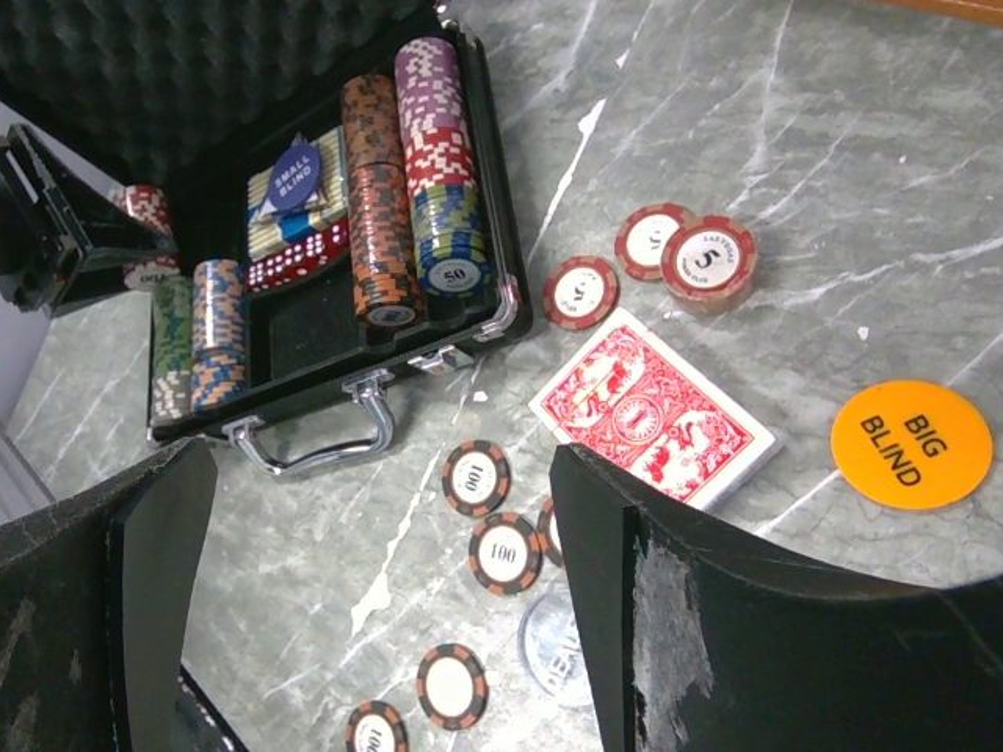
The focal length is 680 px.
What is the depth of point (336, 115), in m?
0.454
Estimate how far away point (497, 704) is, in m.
0.325
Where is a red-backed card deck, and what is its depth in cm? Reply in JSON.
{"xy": [627, 403], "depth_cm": 30.4}
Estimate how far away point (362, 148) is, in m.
0.408
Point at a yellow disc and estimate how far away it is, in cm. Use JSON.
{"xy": [914, 445], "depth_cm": 25.1}
